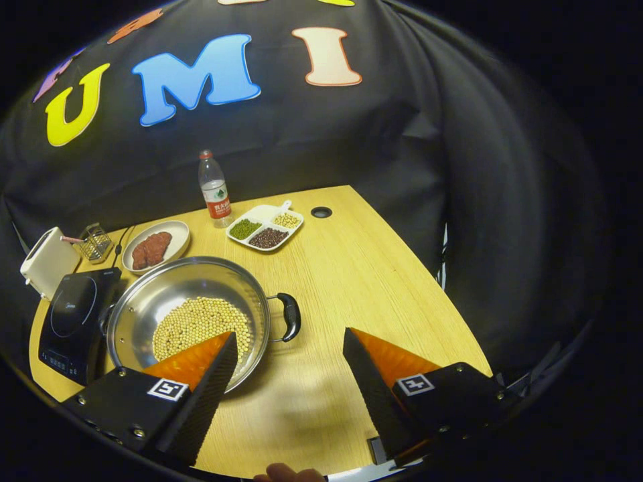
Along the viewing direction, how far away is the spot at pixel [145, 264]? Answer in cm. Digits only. 37.6
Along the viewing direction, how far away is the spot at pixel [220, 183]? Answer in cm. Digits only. 45.0
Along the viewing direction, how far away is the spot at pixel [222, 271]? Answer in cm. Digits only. 31.2
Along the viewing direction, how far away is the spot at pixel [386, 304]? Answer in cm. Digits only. 32.3
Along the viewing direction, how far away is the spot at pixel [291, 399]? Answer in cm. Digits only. 19.9
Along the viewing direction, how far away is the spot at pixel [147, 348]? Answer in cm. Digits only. 21.2
